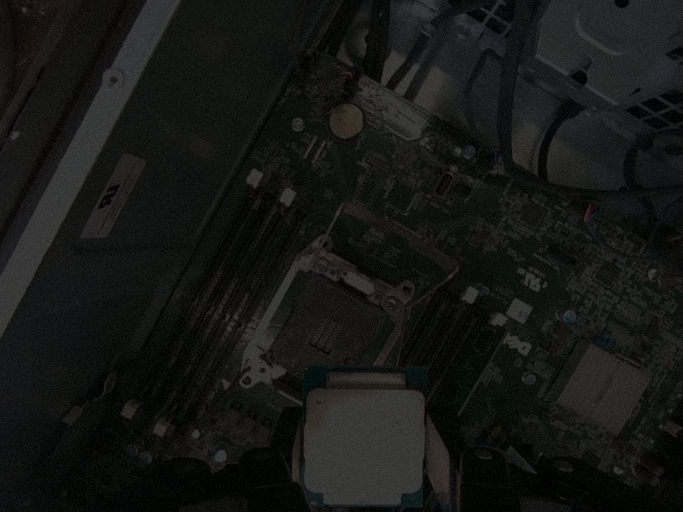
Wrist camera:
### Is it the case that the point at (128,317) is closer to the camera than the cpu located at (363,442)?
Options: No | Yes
No

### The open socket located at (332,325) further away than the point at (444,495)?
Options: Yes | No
Yes

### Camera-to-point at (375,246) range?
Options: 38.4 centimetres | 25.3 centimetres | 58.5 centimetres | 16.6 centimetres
25.3 centimetres

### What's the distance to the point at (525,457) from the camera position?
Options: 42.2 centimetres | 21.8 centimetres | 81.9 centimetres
21.8 centimetres

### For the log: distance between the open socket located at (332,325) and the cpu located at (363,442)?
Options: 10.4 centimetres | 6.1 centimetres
10.4 centimetres

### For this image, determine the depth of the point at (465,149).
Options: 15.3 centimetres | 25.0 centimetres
25.0 centimetres

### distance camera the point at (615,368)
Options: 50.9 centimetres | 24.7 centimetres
24.7 centimetres

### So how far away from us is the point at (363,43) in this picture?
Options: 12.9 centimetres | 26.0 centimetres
26.0 centimetres

